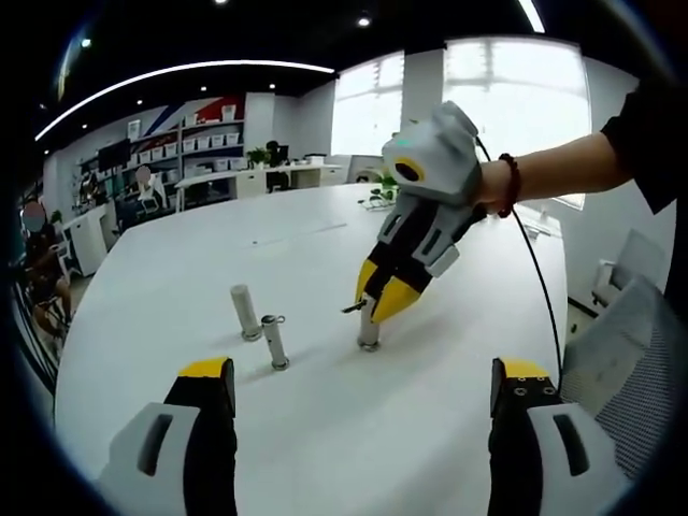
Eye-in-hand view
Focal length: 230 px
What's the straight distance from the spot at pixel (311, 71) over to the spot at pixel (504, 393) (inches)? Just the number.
216.5
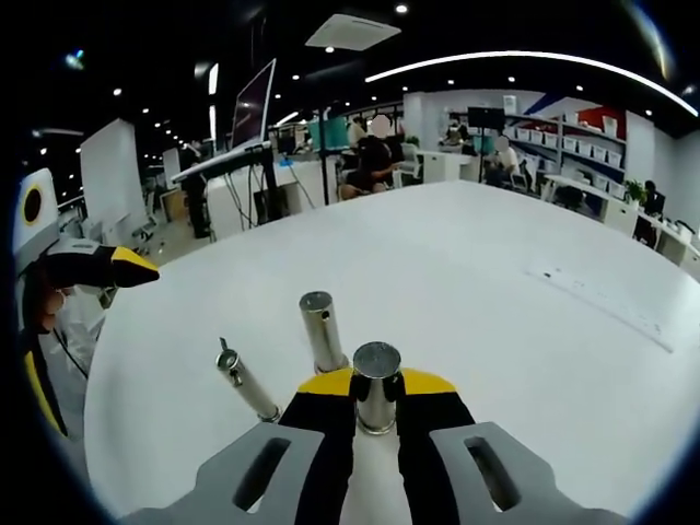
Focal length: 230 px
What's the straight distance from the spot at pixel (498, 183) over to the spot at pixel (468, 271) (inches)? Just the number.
161.6
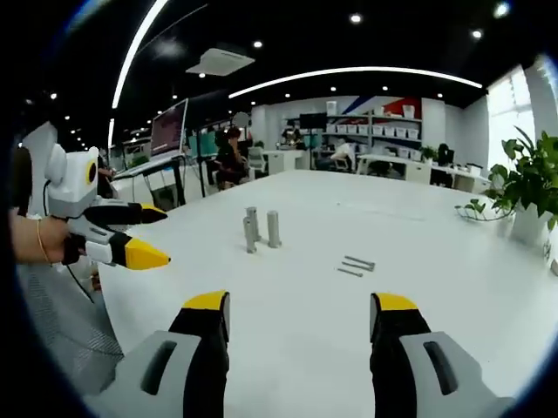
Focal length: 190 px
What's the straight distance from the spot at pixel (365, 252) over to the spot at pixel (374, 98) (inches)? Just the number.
198.5
